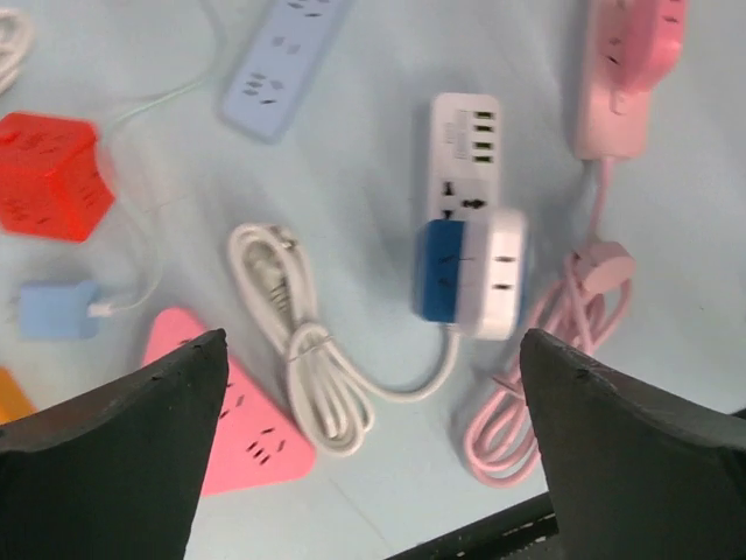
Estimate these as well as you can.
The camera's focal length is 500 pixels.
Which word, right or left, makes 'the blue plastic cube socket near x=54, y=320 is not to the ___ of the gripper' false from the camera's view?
left
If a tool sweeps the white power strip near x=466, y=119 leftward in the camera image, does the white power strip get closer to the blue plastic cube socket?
yes
